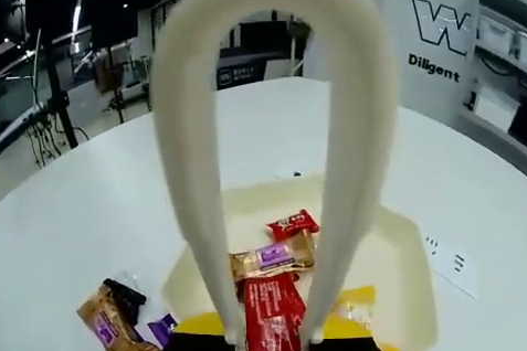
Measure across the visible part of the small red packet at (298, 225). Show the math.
Real span ≈ 4.0 cm
Endpoints: (273, 236), (313, 219)
Apparent span = √((313 − 273)² + (236 − 219)²) = 43 px
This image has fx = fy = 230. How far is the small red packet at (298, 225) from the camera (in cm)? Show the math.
Depth = focal length × real span / apparent span = 230 × 4.0 / 43 = 21.4 cm
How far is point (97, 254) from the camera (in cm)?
20.0
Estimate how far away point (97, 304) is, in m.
0.14
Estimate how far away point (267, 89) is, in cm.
66.0
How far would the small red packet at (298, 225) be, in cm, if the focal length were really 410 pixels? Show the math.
Depth = focal length × real span / apparent span = 410 × 4.0 / 43 = 38.1 cm
